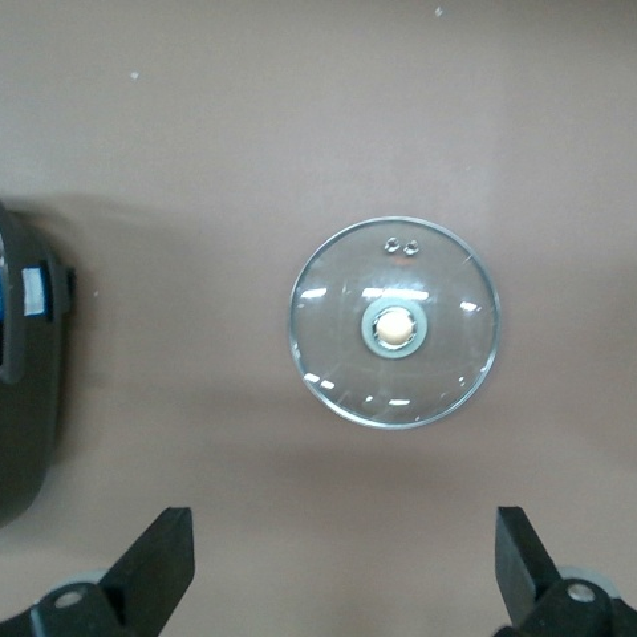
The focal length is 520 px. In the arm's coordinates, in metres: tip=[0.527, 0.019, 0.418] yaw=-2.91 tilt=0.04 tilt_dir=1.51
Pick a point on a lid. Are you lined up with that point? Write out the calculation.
Lid: at (393, 325)
Where the gripper would land: (373, 337)
Error right in the picture ≈ 0.021 m
Error up in the picture ≈ 0.015 m
Picture right, in the arm's axes = (cos(yaw), sin(yaw)) = (cos(-2.91), sin(-2.91)) = (-0.973, -0.230)
Picture up, in the arm's axes = (-sin(yaw), cos(yaw)) = (0.230, -0.973)
Move = error right * picture right + error up * picture up = 0.021 * (-0.973, -0.230) + 0.015 * (0.230, -0.973) = (-0.017, -0.019) m
Goal = tip + move = (0.527, 0.019) + (-0.017, -0.019) = (0.510, 0.000) m
Distance to move = sqrt((-0.017)^2 + (-0.019)^2) = 0.025 m
Lined up (within 0.02 m)? 0.025 >= 0.02, so no
